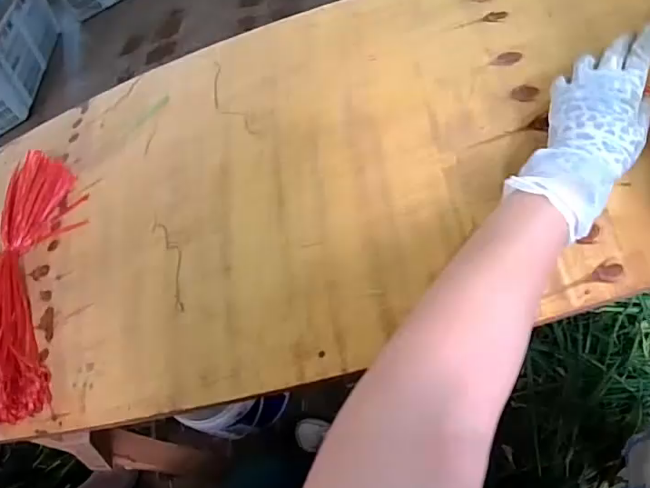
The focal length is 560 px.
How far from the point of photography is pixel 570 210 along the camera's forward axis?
34.1 centimetres

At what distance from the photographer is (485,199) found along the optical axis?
0.463 meters

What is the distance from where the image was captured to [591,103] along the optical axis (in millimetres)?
385

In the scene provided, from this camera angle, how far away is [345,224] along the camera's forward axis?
19.70 inches

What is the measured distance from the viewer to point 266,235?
52.7cm

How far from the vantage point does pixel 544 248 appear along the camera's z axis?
1.076 ft

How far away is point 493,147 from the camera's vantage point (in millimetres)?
484

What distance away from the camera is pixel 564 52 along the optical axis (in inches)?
20.02
